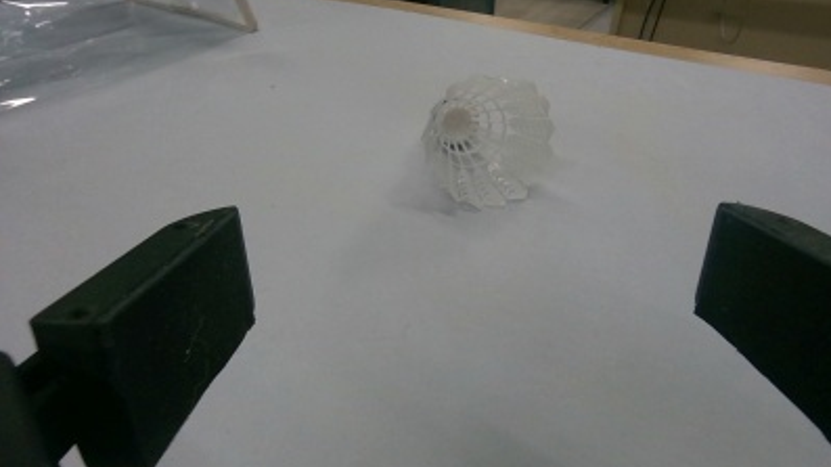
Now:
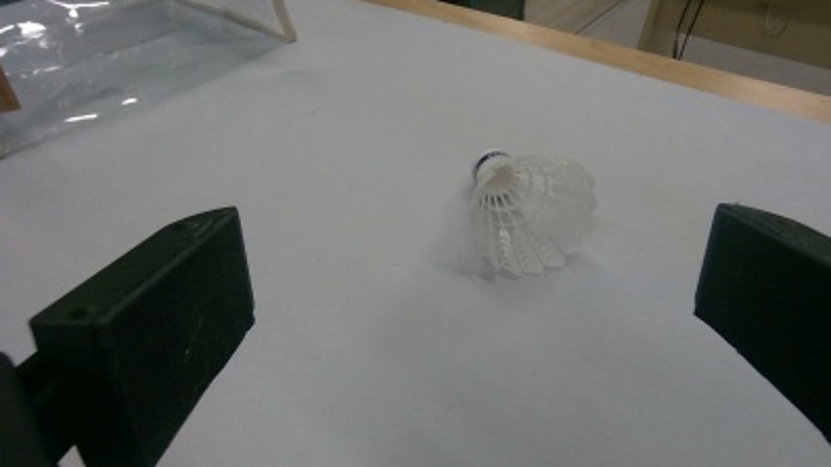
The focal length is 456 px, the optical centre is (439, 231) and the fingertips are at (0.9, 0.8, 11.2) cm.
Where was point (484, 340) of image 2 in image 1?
[444, 266]
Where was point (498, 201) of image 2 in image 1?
[458, 147]
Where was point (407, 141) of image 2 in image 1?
[367, 104]
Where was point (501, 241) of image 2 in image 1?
[461, 180]
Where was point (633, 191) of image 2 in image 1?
[594, 136]
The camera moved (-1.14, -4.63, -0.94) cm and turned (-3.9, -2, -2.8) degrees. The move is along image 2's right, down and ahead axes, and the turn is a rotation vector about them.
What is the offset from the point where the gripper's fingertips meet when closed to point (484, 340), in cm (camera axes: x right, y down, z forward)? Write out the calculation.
Match in image 1: (444, 266)
Lens distortion: small
Corrected for the turn = (444, 266) rotated by (3.9, 2, 2.8) degrees = (459, 236)
Shift in y = 236 - 340 = -104 px
Pixels from centre = 236 - 231 = 5 px
Depth = (focal length · move down - pixels from centre · move ahead) / shift = (456 · (-4.63) - 5 · (-0.94)) / (-104) = (-2111.28 - (-4.7)) / (-104) = -2106.58 / (-104) = 20.3 cm
Right of the camera = (x - centre x) · depth / focal length = (484 - 439) · 20.3 / 456 = 2.0 cm
Down from the camera = (y - centre y) · depth / focal length = (340 - 231) · 20.3 / 456 = 4.9 cm
From the fingertips = (right, down, depth) - fingertips = (2.0, 4.9, 20.3) - (0.9, 0.8, 11.2) = (1.1, 4.1, 9.1) cm
Would the fingertips close on that exact spot? no
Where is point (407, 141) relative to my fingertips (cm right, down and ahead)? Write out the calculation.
Match in image 1: (367, 104)
Lens distortion: small
Corrected for the turn = (367, 104) rotated by (3.9, 2, 2.8) degrees = (389, 67)
Shift in y = 67 - 141 = -74 px
Pixels from centre = 67 - 231 = -164 px
Depth = (focal length · move down - pixels from centre · move ahead) / shift = (456 · (-4.63) - (-164) · (-0.94)) / (-74) = (-2111.28 - 154.16) / (-74) = -2265.44 / (-74) = 30.6 cm
Right of the camera = (x - centre x) · depth / focal length = (407 - 439) · 30.6 / 456 = -2.1 cm
Down from the camera = (y - centre y) · depth / focal length = (141 - 231) · 30.6 / 456 = -6.0 cm
From the fingertips = (right, down, depth) - fingertips = (-2.1, -6.0, 30.6) - (0.9, 0.8, 11.2) = (-3.0, -6.8, 19.4) cm
Would the fingertips close on that exact spot? no
